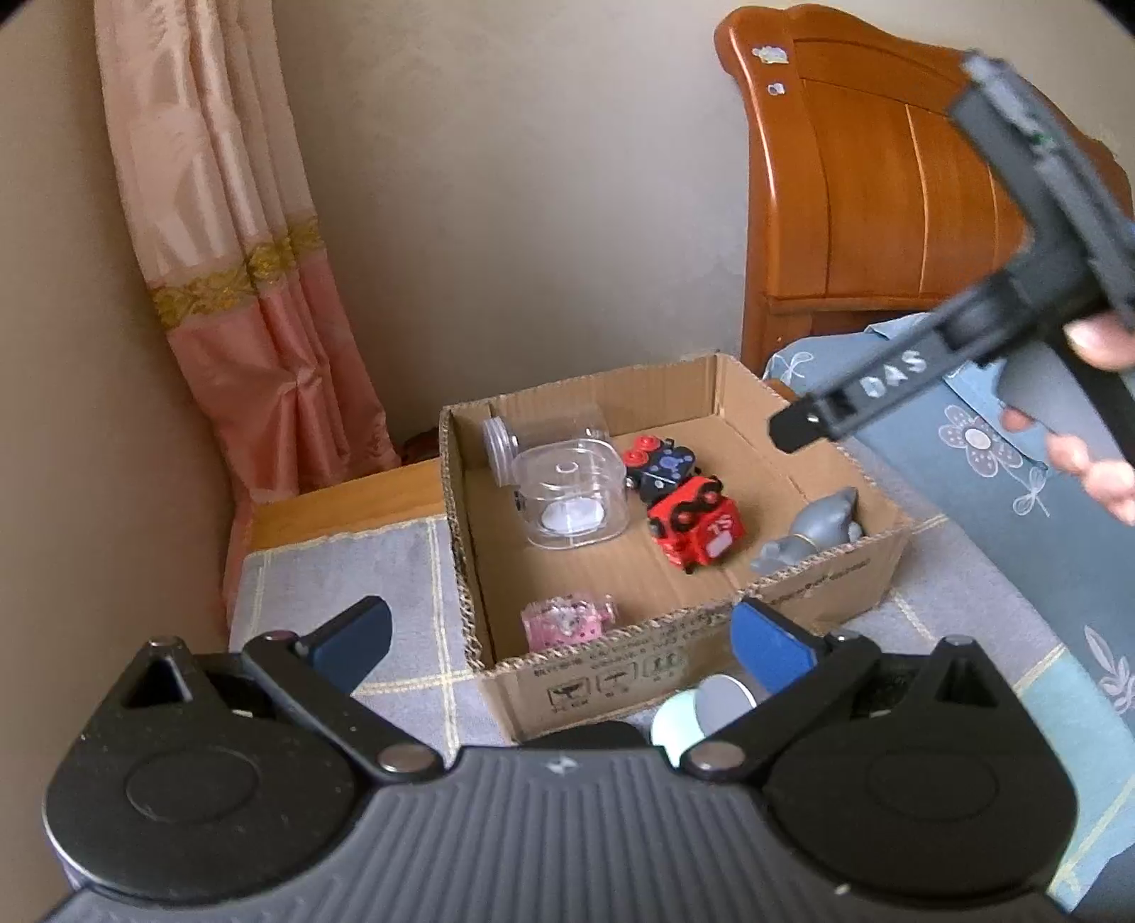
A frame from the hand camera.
the red toy car seen at (695, 524) grip opening = 0.053 m
the wooden headboard seen at (877, 213) depth (from camera) = 0.733 m
distance from the wooden headboard seen at (877, 213) to the red toy car seen at (695, 524) = 0.820 m
